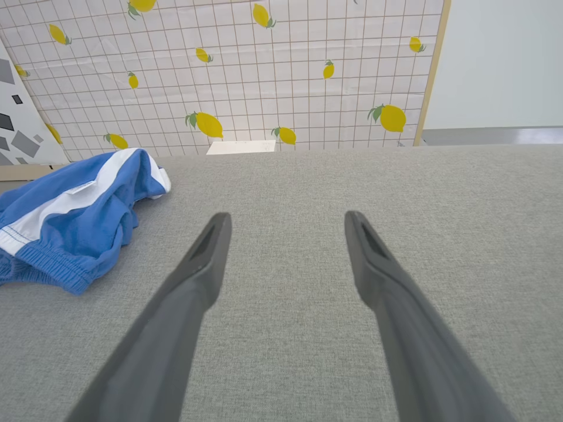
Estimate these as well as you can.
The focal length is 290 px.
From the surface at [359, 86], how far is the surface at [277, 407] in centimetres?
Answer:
86.3
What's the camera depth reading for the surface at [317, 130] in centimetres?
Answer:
94.8
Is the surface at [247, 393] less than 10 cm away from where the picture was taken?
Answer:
No
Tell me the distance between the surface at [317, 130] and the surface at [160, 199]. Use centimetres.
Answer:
69.3
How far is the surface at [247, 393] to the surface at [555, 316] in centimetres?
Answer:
23.2
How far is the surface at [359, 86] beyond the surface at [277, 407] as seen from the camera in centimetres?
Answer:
66.4
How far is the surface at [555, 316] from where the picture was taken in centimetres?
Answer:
21.3
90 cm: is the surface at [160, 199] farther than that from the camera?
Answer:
No
